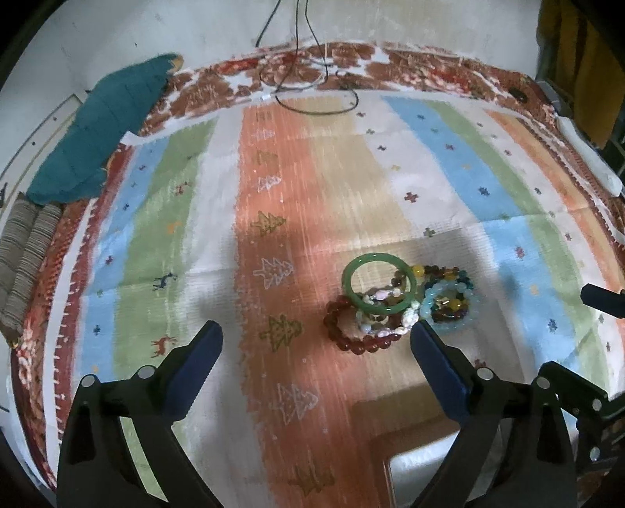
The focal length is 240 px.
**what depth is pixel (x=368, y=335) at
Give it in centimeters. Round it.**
Around 21cm.

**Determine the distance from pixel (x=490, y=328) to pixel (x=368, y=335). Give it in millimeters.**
Close to 142mm.

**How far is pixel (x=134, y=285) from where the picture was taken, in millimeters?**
Roughly 247mm from the viewpoint.

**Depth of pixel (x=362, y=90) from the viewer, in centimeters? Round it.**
About 48cm from the camera.

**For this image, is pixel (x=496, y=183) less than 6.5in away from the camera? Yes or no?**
no

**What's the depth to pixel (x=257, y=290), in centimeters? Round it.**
Roughly 24cm.

